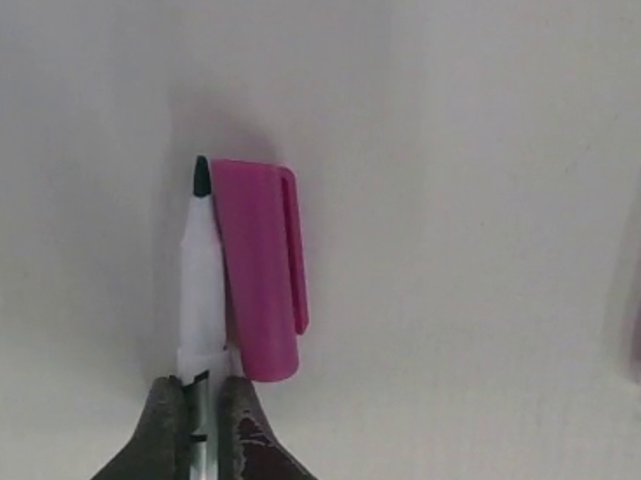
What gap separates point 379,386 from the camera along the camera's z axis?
15.0 cm

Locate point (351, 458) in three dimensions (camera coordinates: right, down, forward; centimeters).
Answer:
(0.6, 4.5, 15.3)

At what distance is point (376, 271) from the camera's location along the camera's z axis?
0.144 m

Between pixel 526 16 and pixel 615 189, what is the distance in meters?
0.036

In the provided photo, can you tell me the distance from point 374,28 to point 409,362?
0.205 ft

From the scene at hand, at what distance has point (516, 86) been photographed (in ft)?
0.459

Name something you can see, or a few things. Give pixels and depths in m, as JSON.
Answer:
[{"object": "white pen", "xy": [194, 278], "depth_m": 0.135}, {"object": "magenta cap", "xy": [261, 269], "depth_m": 0.133}]

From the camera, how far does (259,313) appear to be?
0.134m

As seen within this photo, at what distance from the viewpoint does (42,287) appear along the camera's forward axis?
13.7 centimetres

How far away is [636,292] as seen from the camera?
152mm

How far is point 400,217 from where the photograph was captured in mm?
143

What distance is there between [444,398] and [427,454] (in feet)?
0.042

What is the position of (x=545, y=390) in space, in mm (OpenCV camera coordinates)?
(44, 30, 155)

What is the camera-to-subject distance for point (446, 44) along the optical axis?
0.137m

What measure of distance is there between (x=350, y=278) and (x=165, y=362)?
0.129 feet
